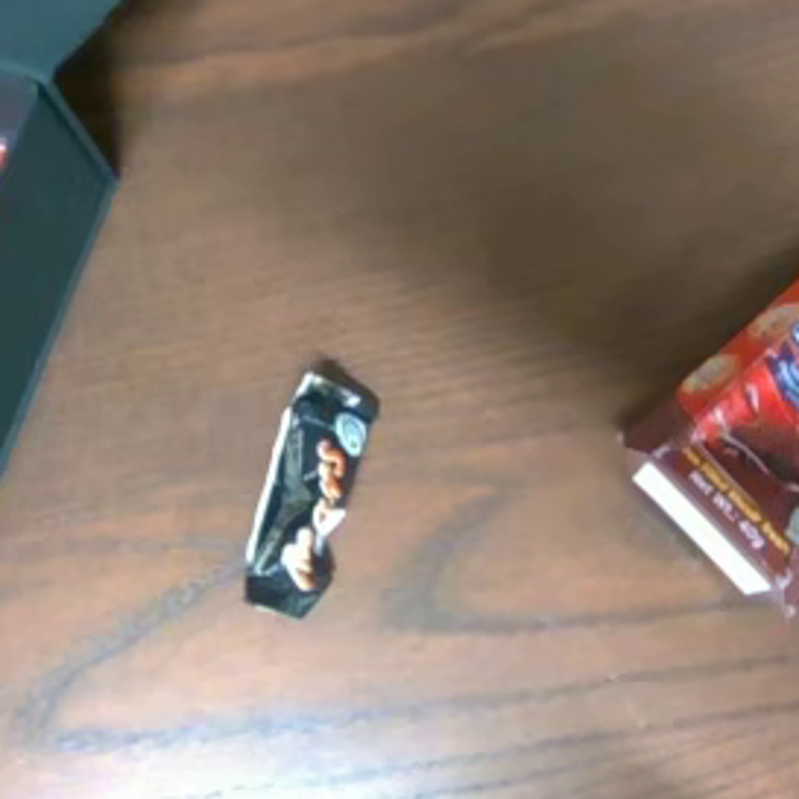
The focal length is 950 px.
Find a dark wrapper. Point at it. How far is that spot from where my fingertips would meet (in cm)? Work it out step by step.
Where the fingertips would meet: pixel (381, 663), depth ≈ 9.5 cm
Dark wrapper: pixel (329, 417), depth ≈ 33.7 cm
Ahead = object depth − fingertip depth = 33.7 − 9.5 = 24.2 cm
Right of the fingertips ≈ -1.9 cm
Down from the fingertips ≈ 0.1 cm
Distance = √(ahead² + right² + down²) = √(24.2² + (-1.9)² + 0.1²) = 24.3 cm
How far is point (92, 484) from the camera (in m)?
0.351
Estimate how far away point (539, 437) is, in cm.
35.3
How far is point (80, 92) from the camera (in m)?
0.395
